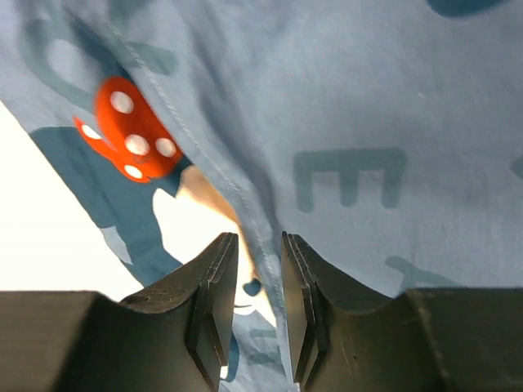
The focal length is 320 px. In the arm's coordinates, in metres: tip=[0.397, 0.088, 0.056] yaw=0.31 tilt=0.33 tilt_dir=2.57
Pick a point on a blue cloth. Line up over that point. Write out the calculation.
Blue cloth: pixel (353, 124)
Going straight down, the gripper lands at: (269, 190)
Gap right in the picture ≈ 0.039 m
Gap up in the picture ≈ 0.040 m
Picture right, in the arm's axes = (cos(yaw), sin(yaw)) = (cos(0.31), sin(0.31)) = (0.952, 0.305)
Picture up, in the arm's axes = (-sin(yaw), cos(yaw)) = (-0.305, 0.952)
Move = gap right × picture right + gap up × picture up = 0.039 × (0.952, 0.305) + 0.040 × (-0.305, 0.952) = (0.025, 0.050) m
New position = tip + move = (0.397, 0.088) + (0.025, 0.050) = (0.422, 0.138) m
Length of the move = √(0.025² + 0.050²) = 0.056 m
Lined up before moving (within 0.02 m)? 0.056 ≥ 0.02, so no
